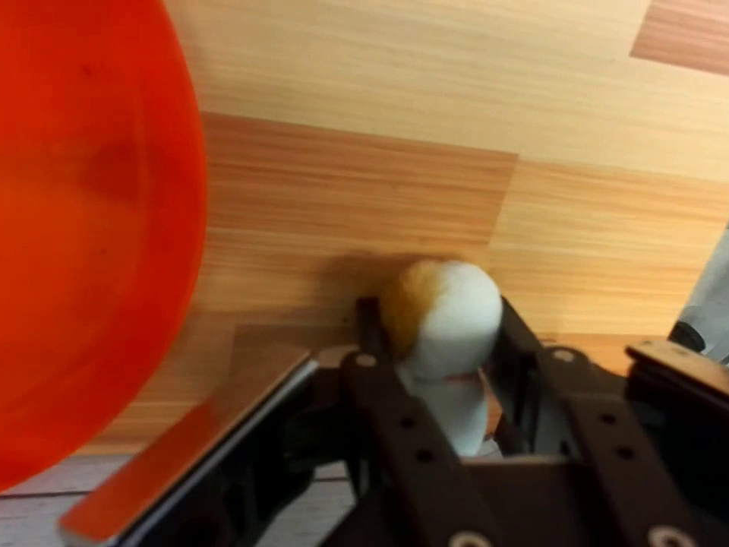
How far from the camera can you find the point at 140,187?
5.41 inches

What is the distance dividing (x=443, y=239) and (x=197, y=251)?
0.241 feet

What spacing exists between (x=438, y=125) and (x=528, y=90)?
2.7 cm

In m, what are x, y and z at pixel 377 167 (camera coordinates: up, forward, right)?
(0.029, 0.155, 0.003)

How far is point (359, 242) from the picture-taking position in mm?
165

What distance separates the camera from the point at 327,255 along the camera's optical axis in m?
0.164

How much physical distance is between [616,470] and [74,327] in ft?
0.442

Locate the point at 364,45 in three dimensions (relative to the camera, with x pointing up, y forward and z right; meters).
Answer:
(0.057, 0.138, 0.000)

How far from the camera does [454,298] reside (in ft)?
0.483

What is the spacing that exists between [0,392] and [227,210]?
3.22 inches

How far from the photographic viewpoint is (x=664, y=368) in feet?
0.402

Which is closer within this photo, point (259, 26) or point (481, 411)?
point (259, 26)

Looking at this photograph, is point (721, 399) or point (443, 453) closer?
point (443, 453)

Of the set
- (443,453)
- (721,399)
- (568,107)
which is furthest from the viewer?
(568,107)

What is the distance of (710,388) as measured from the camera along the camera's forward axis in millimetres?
114

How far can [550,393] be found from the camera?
0.114m

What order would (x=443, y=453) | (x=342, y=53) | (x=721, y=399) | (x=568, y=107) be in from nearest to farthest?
(x=443, y=453) < (x=721, y=399) < (x=342, y=53) < (x=568, y=107)

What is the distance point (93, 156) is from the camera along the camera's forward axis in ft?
0.432

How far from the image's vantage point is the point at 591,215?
0.181 metres

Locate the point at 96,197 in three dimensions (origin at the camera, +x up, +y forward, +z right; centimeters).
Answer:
(1.9, 13.6, -6.7)

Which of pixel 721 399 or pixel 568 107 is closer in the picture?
pixel 721 399

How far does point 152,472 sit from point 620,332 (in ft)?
0.581

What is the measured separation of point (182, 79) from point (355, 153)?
4.8 cm
